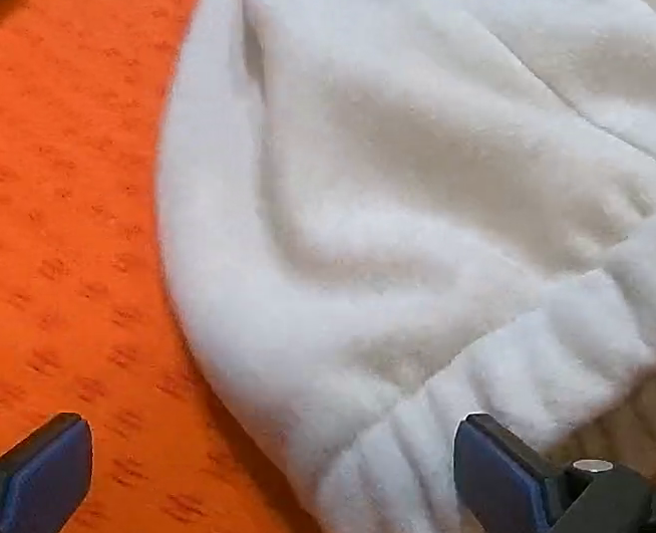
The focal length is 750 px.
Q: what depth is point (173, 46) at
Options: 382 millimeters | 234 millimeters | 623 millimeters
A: 382 millimeters
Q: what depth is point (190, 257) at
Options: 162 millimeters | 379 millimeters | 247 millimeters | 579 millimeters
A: 247 millimeters
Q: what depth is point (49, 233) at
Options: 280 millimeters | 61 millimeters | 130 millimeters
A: 280 millimeters
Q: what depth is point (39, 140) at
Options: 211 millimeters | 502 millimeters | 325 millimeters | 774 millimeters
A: 325 millimeters
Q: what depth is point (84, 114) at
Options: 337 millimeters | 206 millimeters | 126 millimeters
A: 337 millimeters
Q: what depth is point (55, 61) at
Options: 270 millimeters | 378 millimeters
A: 378 millimeters
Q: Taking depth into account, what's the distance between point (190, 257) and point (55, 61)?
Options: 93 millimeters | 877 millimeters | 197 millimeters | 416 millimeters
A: 197 millimeters
